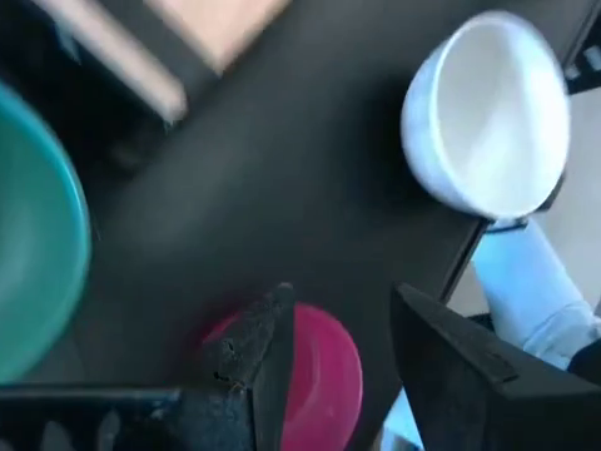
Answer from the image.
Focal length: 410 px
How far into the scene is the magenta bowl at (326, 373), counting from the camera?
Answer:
Somewhere near 292 mm.
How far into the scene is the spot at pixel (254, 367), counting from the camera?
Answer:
Somewhere near 62 mm.
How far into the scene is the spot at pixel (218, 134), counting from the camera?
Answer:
Somewhere near 261 mm.
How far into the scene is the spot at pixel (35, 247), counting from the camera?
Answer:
Somewhere near 192 mm.
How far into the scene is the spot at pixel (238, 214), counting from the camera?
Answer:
Somewhere near 269 mm.
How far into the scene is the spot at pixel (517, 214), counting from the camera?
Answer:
Somewhere near 281 mm.
